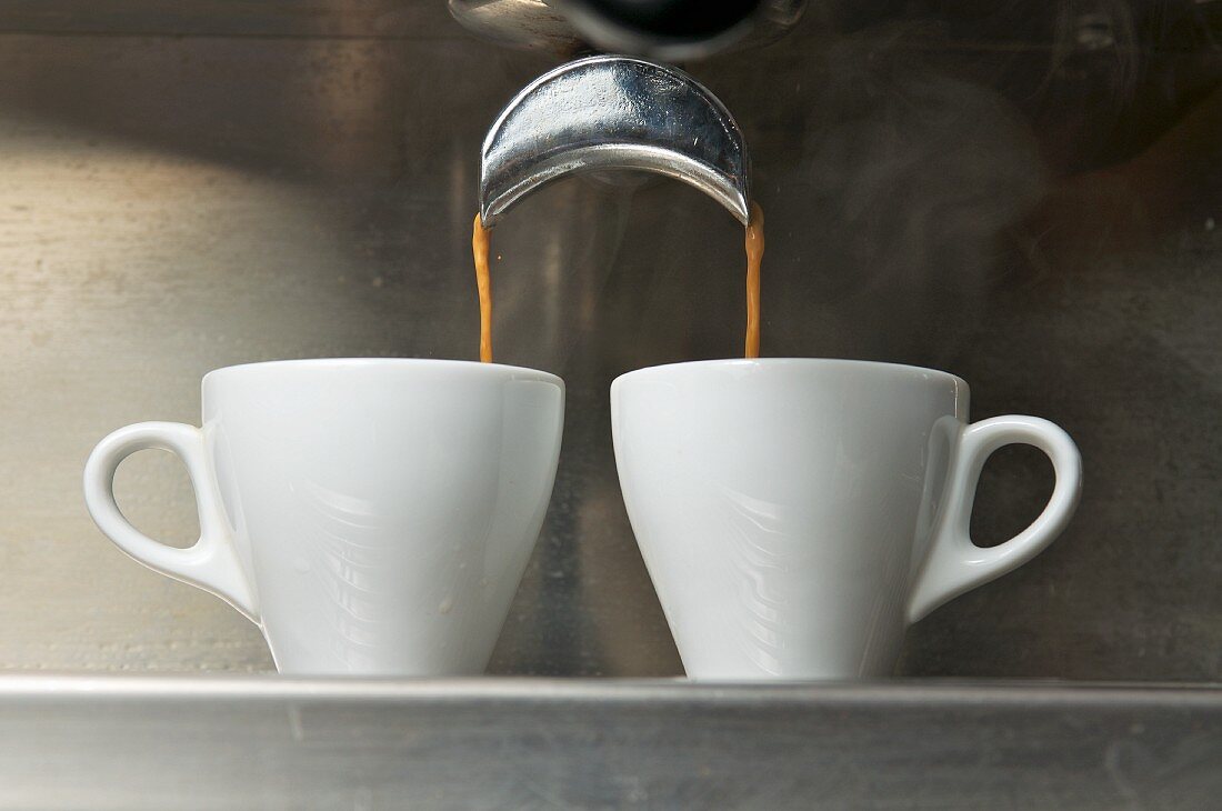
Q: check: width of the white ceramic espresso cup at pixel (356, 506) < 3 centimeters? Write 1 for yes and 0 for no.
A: 0
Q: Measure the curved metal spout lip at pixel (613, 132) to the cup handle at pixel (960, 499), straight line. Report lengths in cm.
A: 9.5 centimeters.
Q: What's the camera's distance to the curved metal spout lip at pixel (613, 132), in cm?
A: 32.2 centimeters.
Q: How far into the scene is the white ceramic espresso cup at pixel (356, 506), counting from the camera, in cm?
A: 29.2 centimeters.
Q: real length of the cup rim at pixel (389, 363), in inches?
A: 2.5 inches.
